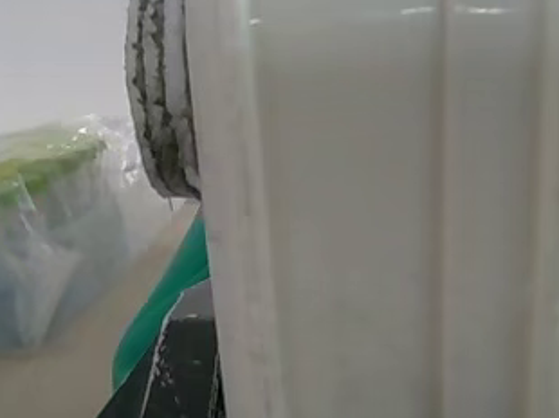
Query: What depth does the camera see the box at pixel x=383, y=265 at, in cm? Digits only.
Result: 5.7
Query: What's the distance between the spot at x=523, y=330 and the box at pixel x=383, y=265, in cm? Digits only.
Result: 1.3
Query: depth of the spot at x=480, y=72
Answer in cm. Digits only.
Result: 5.7
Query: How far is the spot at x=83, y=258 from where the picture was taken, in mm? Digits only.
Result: 575
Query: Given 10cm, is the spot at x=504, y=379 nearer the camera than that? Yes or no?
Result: yes
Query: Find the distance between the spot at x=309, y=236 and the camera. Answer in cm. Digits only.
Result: 5.7
